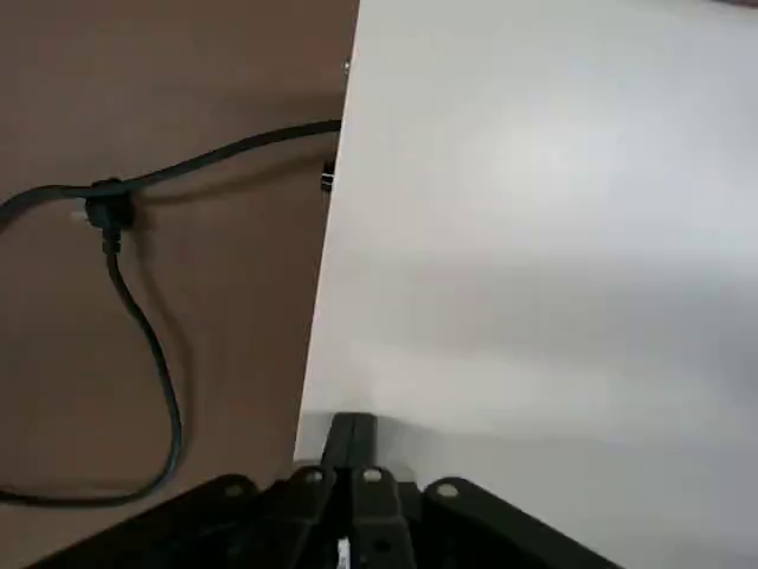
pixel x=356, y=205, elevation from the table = 0 in
